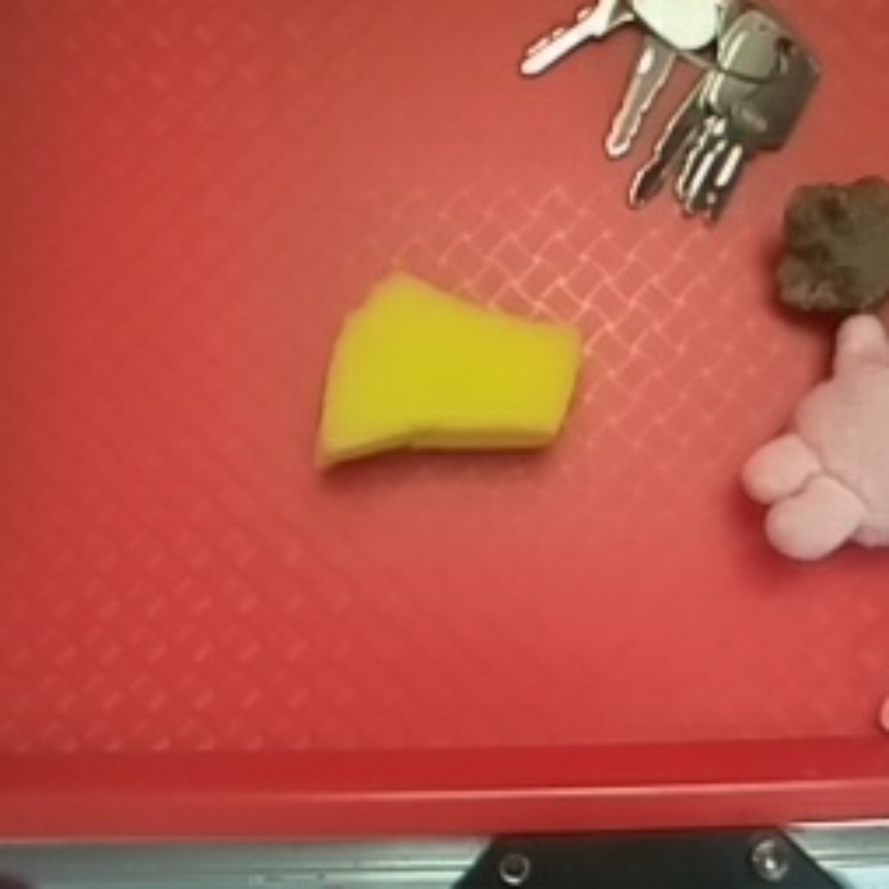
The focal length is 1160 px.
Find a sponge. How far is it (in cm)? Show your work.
Location: (446, 372)
Opposite edges: (330, 371), (579, 371)
Apparent size = 579 - 330 = 249 px
Physical size ≈ 5.7 cm
Depth = focal length × physical size / apparent size = 1160 × 5.7 / 249 = 26.6 cm
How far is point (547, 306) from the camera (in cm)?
28.5
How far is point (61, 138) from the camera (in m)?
0.29
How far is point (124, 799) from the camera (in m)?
0.27
